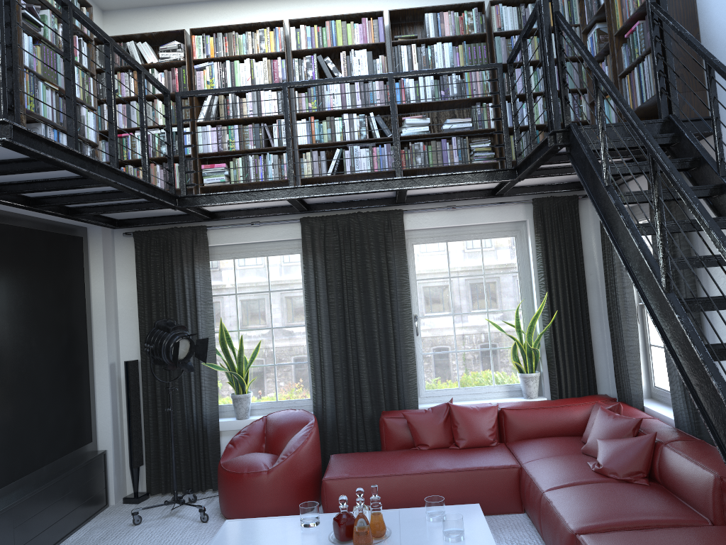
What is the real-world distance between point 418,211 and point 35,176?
312 cm

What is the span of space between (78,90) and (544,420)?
178 inches

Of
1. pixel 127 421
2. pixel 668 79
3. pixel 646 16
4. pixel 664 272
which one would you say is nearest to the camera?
pixel 664 272

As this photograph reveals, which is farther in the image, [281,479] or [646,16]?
[281,479]

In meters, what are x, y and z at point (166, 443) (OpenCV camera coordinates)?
(-1.76, 1.76, 5.64)

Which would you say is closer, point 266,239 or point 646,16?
point 646,16

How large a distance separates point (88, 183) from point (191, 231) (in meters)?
1.90

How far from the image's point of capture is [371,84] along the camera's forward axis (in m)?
5.59

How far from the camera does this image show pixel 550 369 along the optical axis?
18.2ft

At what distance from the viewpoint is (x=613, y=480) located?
12.8ft

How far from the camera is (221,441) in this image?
570 cm

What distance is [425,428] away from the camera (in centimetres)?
505

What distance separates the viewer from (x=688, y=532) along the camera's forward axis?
3091mm

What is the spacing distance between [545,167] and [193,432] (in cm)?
376

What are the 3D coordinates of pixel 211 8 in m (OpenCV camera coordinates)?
(-1.44, -2.26, 5.97)

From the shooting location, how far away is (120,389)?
226 inches

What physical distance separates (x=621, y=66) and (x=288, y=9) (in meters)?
3.14

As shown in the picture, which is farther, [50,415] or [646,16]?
[50,415]

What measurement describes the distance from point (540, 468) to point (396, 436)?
130 cm

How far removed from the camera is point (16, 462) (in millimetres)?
4299

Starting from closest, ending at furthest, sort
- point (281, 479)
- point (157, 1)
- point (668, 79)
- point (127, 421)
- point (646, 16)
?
point (668, 79)
point (646, 16)
point (281, 479)
point (127, 421)
point (157, 1)

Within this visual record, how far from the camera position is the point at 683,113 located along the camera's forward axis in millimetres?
3443

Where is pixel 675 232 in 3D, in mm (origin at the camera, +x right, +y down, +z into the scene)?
(1507, -72, 3030)
